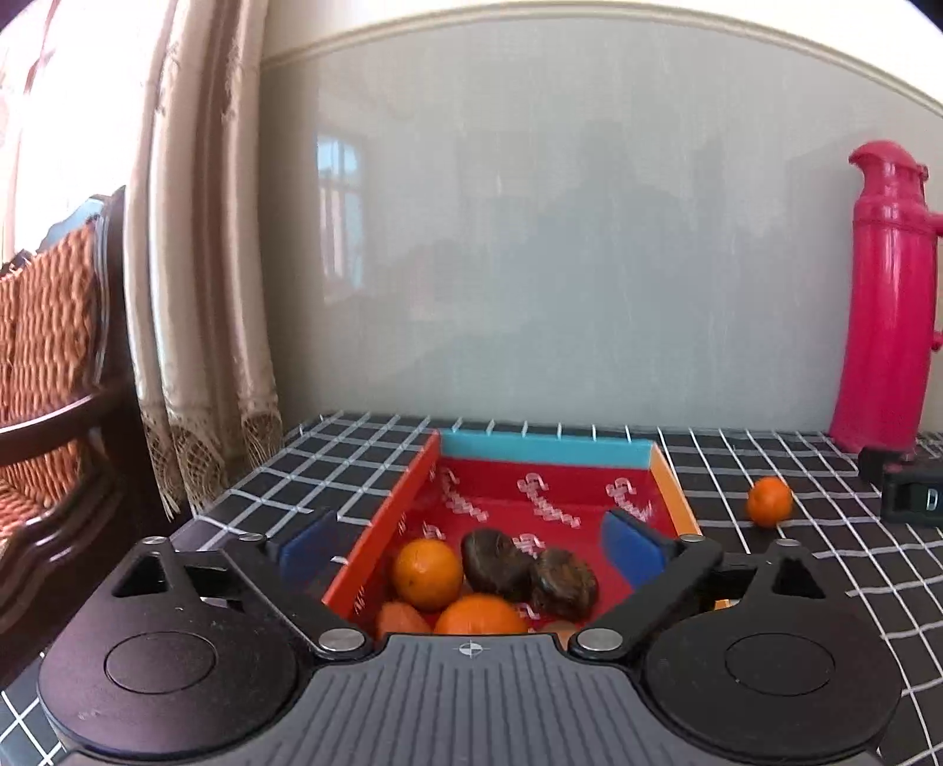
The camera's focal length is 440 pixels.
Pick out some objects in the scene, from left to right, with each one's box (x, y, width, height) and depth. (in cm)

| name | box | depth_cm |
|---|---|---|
| beige curtain | [125, 0, 157, 514] | 50.7 |
| red tray | [324, 431, 376, 202] | 33.6 |
| orange fruit | [376, 602, 55, 38] | 20.2 |
| orange fruit | [391, 539, 73, 73] | 21.7 |
| orange fruit | [434, 593, 93, 42] | 17.7 |
| dark brown mushroom | [461, 528, 73, 75] | 23.1 |
| dark brown mushroom | [532, 548, 67, 74] | 20.9 |
| orange fruit | [746, 477, 47, 50] | 27.0 |

